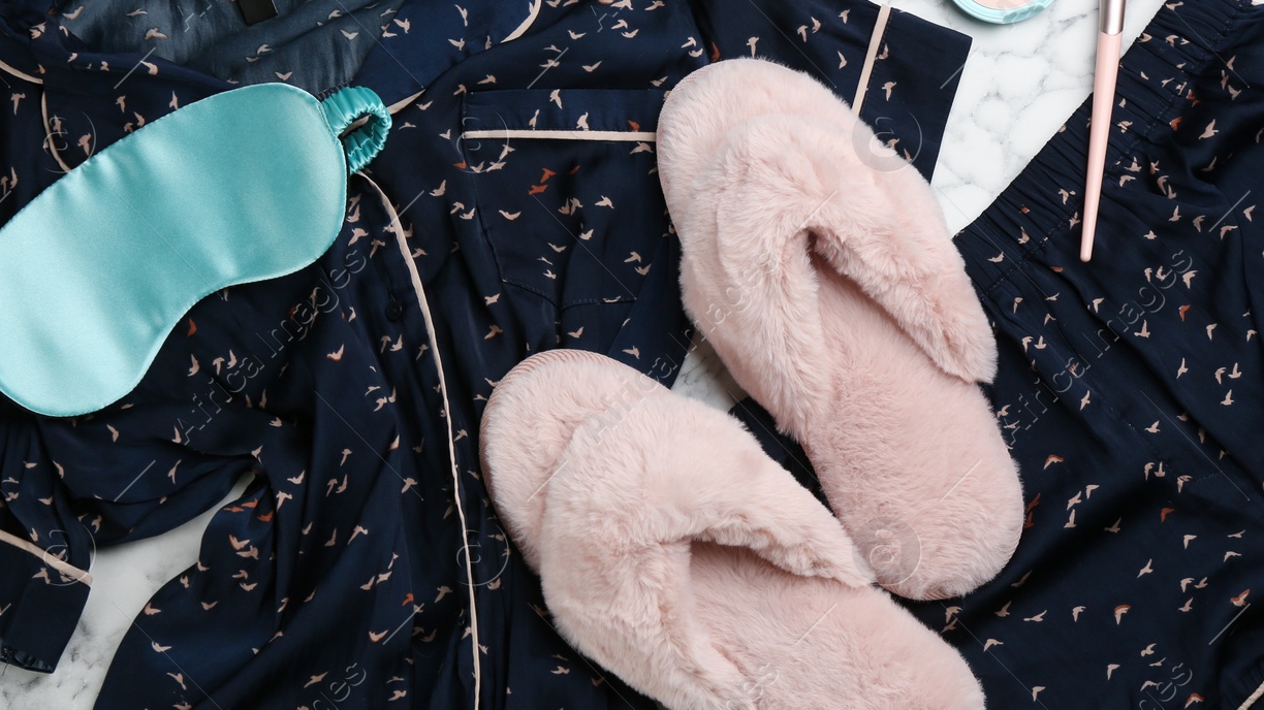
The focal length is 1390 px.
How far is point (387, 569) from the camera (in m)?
0.580
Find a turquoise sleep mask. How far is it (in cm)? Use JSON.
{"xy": [157, 240], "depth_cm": 57.7}
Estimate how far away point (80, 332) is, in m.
0.573
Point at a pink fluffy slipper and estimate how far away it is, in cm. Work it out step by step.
Position in the image: (842, 317)
Opposite edges: (713, 69), (980, 579)
Span in pixels = √((980 - 713)² + (579 - 69)²) = 576 px
True span ≈ 24.3 cm
Distance from the camera = focal length · true span / span in pixels = 1390 · 24.3 / 576 = 58.6 cm
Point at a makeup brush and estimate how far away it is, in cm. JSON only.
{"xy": [1109, 44], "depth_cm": 61.6}
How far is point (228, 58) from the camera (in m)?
0.622
